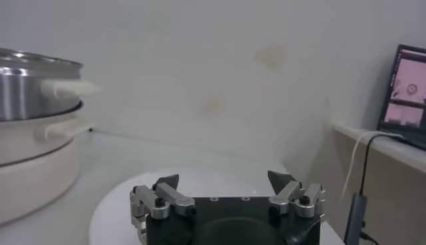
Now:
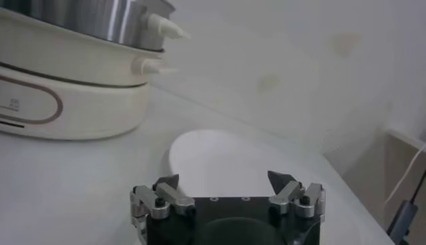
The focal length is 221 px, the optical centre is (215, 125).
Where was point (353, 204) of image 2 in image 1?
hidden
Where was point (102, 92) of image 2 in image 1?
[3, 172]
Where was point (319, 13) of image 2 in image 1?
[240, 34]
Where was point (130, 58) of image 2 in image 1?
[30, 130]
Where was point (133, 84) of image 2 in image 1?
[45, 152]
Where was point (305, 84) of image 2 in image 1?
[246, 100]
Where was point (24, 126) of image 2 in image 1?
out of view
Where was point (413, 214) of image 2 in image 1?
[364, 205]
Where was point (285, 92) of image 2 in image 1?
[230, 112]
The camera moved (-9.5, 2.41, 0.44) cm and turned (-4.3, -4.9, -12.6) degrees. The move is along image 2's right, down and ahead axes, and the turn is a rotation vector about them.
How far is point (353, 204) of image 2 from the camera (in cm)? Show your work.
Match in image 1: hidden, so can't triangulate
Depth by eye ≈ 44.8 cm
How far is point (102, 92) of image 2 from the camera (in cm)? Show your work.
Match in image 1: (3, 172)
Lens distortion: small
Corrected for the turn = (3, 172) rotated by (4.3, 4.9, 12.6) degrees = (35, 111)
Parallax in x = 35 - 102 = -67 px
Pixels from centre = 35 - 215 = -180 px
Depth = (focal length · move right - pixels from centre · move ahead) / parallax = (221 · (-9.5) - (-180) · 0.44) / (-67) = (-2099.5 - (-79.2)) / (-67) = -2020.3 / (-67) = 30.2 cm
